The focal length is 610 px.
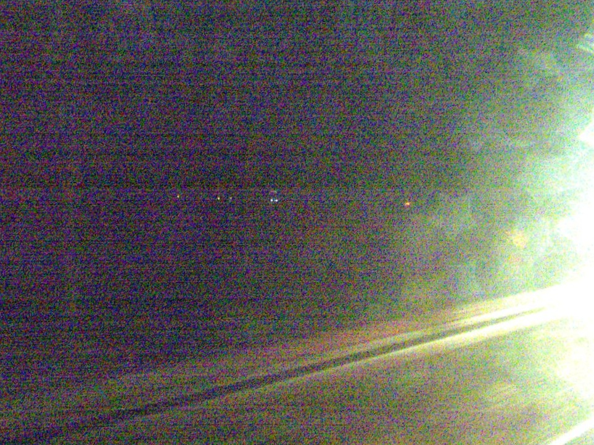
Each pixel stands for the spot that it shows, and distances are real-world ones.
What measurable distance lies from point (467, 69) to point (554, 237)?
12291 mm

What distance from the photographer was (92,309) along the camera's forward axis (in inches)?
876

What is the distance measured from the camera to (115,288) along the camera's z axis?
24.5 ft

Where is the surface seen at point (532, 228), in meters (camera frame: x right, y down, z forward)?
(5.70, 0.14, 15.40)

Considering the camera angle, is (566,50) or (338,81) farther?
(338,81)

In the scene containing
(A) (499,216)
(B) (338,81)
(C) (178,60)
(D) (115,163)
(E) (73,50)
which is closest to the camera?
(E) (73,50)

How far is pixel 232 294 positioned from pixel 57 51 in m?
3.57

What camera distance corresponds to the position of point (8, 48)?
19.4 feet

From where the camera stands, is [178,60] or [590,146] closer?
[178,60]

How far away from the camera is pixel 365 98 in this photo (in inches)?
1294

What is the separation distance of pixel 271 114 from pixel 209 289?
1497 inches

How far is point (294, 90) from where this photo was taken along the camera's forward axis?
32.7 meters

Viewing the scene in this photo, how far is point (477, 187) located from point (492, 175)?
484 mm

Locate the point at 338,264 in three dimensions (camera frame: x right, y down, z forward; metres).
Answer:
(0.67, 0.67, 10.27)

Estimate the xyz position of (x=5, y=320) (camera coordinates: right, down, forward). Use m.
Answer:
(-12.35, 3.99, 25.26)

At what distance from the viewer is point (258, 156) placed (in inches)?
368

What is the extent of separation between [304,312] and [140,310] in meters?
12.5

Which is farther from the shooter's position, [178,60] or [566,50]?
[566,50]

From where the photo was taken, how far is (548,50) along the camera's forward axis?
2799cm

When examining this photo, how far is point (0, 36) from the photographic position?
562cm

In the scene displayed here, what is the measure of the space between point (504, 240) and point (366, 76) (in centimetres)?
1827

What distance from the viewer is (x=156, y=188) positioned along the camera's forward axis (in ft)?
24.8

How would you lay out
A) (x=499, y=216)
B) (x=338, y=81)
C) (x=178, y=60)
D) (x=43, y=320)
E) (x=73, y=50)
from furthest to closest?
(x=338, y=81) → (x=43, y=320) → (x=499, y=216) → (x=178, y=60) → (x=73, y=50)
